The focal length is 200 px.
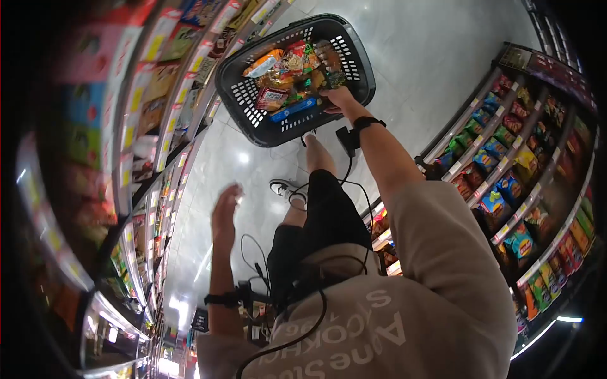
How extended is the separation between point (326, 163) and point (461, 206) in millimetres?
626

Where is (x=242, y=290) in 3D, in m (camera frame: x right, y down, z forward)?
(-0.166, 0.236, 0.409)

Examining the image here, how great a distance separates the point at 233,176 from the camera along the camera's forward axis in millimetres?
1270

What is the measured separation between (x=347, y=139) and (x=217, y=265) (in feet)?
1.314

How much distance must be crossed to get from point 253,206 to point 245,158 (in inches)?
15.18

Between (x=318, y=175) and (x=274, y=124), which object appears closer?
(x=318, y=175)

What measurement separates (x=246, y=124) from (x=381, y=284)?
663mm

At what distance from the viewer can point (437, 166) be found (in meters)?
1.160

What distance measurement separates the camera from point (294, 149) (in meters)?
1.173

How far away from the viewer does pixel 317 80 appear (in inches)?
21.87

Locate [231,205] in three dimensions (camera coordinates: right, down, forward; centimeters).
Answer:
(-16.3, 2.5, 37.6)

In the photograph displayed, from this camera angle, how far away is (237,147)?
1.153 m

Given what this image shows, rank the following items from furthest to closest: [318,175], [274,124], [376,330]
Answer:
[274,124] → [318,175] → [376,330]

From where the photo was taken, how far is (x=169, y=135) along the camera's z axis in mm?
466

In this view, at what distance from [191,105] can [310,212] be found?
0.617m

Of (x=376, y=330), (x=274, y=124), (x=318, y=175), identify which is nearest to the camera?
(x=376, y=330)

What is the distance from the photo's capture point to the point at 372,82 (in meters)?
0.595

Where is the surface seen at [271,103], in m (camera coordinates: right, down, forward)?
(-0.174, -0.388, 0.770)

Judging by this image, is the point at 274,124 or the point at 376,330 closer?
the point at 376,330

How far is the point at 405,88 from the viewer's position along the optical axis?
1.005 metres

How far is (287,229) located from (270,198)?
0.644 metres

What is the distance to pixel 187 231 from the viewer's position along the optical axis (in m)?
1.565
